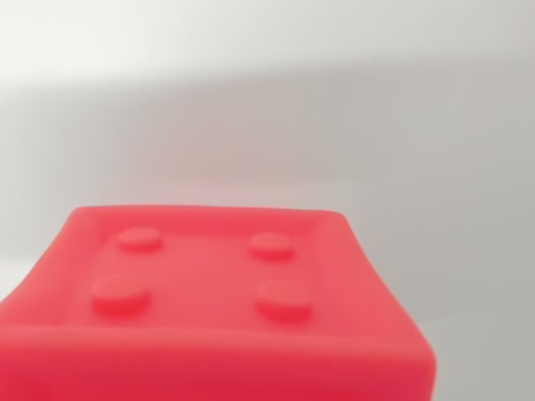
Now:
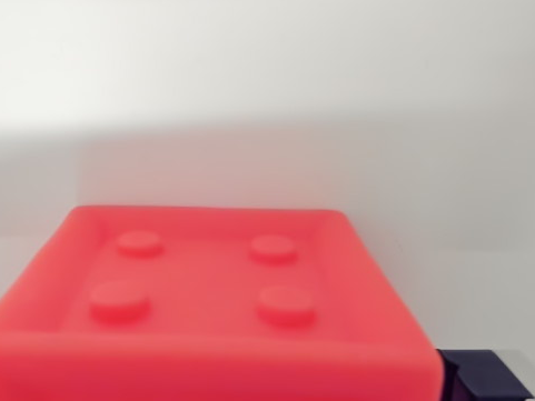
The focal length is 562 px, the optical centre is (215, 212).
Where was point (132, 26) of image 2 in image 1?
[153, 30]
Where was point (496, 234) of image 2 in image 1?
[429, 190]
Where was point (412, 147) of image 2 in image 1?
[364, 122]
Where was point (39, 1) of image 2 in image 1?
[84, 12]
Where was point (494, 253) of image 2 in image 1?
[428, 205]
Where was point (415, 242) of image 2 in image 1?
[368, 197]
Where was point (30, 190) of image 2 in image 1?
[74, 155]
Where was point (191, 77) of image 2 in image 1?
[197, 69]
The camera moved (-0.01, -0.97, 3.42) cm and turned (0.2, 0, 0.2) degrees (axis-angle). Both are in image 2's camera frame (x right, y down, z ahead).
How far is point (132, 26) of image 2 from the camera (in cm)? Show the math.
Match in image 1: (153, 30)
Lens distortion: small
Without the rotation = (153, 30) rotated by (-0.2, 0, -0.2) degrees = (152, 32)
Parallax in x = 152 - 132 = 20 px
Pixels from centre = 152 - 215 = -63 px
Depth = (focal length * move right - pixels from centre * move ahead) / parallax = (562 * (-0.01) - (-63) * 3.42) / 20 = (-5.62 - (-215.46)) / 20 = 209.84 / 20 = 10.5 cm
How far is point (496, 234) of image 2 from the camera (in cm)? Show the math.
Match in image 1: (429, 190)
Lens distortion: small
Without the rotation = (429, 190) rotated by (-0.2, 0, -0.2) degrees = (429, 191)
Parallax in x = 429 - 496 = -67 px
Pixels from centre = 429 - 215 = 214 px
Depth = (focal length * move right - pixels from centre * move ahead) / parallax = (562 * (-0.01) - 214 * 3.42) / (-67) = (-5.62 - 731.88) / (-67) = -737.5 / (-67) = 11.0 cm
